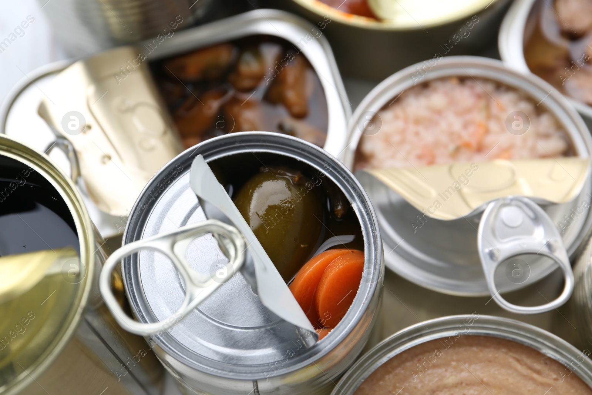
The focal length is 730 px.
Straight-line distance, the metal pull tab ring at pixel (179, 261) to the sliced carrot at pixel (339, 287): 6cm.
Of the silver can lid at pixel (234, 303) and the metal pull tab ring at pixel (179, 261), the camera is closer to the metal pull tab ring.
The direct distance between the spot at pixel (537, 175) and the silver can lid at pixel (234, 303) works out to 14cm.
